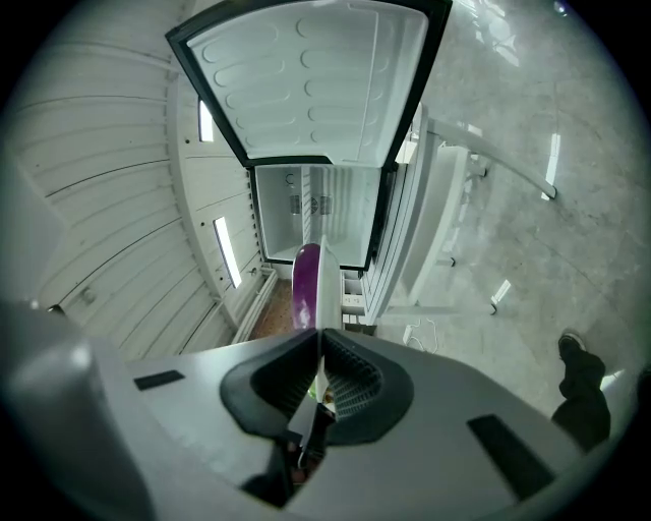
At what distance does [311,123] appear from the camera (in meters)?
0.29

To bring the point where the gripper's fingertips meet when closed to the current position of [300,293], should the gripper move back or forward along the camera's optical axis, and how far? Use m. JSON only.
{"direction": "forward", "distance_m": 0.044}

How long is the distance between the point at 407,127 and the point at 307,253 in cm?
34.6

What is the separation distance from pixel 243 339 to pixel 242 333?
0.14m

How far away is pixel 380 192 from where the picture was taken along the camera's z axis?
47.5cm

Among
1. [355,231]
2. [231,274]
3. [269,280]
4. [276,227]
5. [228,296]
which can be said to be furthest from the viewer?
[269,280]

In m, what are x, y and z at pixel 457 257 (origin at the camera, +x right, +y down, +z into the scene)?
(1.039, 0.002, 0.991)

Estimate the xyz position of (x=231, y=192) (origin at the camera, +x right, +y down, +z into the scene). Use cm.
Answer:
(-176.7, -122.4, 250.6)

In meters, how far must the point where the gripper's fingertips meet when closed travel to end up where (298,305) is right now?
0.05

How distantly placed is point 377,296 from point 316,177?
586 mm

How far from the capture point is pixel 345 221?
0.76 m

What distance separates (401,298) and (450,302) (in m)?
0.72

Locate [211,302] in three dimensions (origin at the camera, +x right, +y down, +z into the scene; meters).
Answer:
(-1.976, 0.780, 2.246)

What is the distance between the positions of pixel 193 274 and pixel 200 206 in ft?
3.31

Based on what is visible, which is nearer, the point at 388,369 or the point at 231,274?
the point at 388,369

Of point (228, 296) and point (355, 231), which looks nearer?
point (355, 231)

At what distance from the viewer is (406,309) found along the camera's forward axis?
25.79 inches

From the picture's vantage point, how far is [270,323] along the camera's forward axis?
3.21m

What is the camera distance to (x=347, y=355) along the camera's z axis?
0.08m

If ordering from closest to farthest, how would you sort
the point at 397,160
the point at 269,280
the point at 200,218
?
1. the point at 397,160
2. the point at 200,218
3. the point at 269,280

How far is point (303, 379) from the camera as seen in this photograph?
8.8cm

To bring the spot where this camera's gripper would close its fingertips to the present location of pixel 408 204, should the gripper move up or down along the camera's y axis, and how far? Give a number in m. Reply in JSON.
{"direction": "up", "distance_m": 0.199}

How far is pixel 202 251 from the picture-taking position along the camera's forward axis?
1811 mm

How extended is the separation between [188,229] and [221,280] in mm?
1132

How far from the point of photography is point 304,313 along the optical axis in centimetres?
14.4

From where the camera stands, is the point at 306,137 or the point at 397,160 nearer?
the point at 306,137

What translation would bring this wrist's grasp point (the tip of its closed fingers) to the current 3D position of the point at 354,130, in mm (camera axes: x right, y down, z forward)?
(76, -351, 190)
